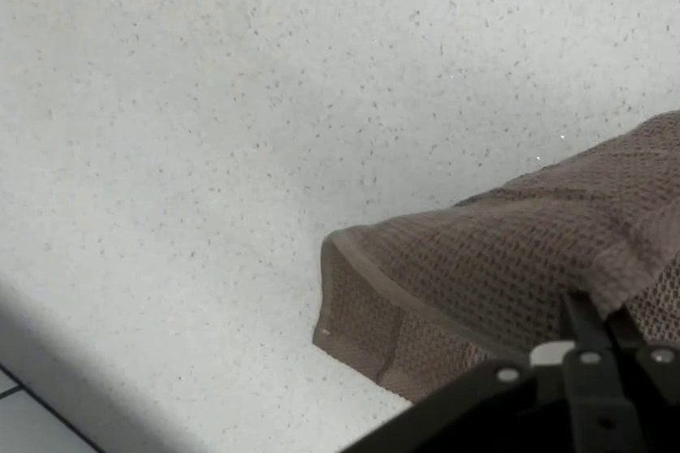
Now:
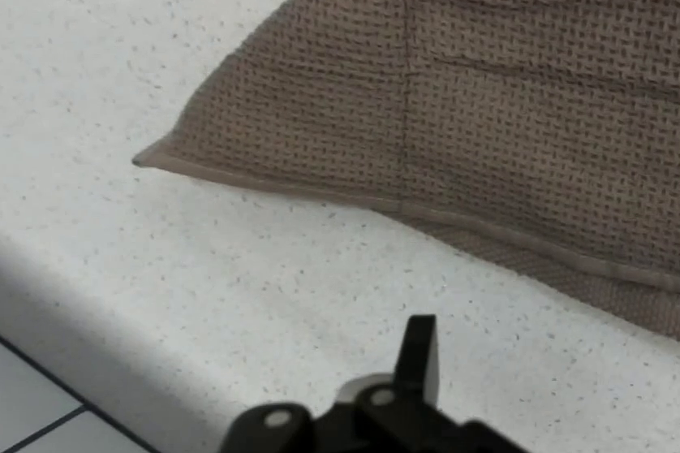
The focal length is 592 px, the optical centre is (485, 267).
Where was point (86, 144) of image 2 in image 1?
[247, 355]
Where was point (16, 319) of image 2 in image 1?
out of view
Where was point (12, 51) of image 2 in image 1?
[200, 281]
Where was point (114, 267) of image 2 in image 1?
[249, 441]
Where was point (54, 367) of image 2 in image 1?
out of view
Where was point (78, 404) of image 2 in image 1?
out of view
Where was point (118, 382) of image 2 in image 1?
out of view
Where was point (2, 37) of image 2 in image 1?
[194, 271]
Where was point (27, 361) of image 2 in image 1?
out of view
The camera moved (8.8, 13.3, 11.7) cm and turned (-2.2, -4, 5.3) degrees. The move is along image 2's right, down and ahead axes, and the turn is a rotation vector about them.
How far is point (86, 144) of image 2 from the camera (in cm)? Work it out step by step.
In image 1: (247, 355)
Lens distortion: small
Without the rotation = (247, 355) rotated by (2.2, 4, -5.3) degrees = (303, 349)
Disparity in x = 303 - 86 = 217 px
Pixels from centre = 303 - 485 = -182 px
Depth = (focal length * move right - pixels from centre * move ahead) / disparity = (592 * 8.8 - (-182) * 11.7) / 217 = (5209.6 - (-2129.4)) / 217 = 7339 / 217 = 33.8 cm
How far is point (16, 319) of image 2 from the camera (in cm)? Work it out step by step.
In image 1: out of view, so can't triangulate
Estimated depth ~ 41.1 cm
